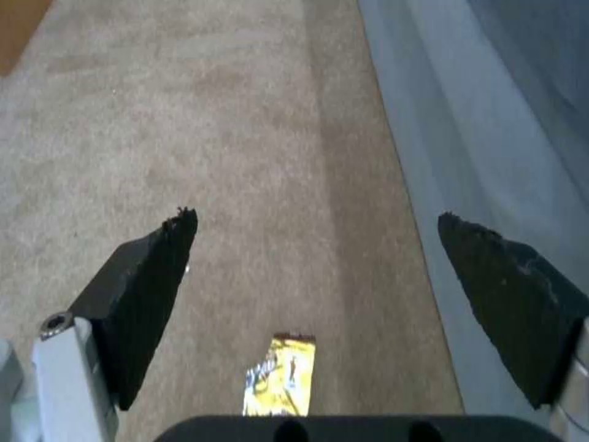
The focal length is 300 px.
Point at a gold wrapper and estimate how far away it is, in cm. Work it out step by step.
Pixel: (281, 374)
Edge pixels: (246, 372), (311, 379)
Size in the image = √((311 - 246)² + (379 - 372)²) = 65 px
Physical size ≈ 7.4 cm
Distance from the camera = focal length · physical size / size in the image = 300 · 7.4 / 65 = 34.2 cm
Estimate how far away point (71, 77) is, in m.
0.655
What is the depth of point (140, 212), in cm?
48.0
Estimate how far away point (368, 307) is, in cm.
38.8
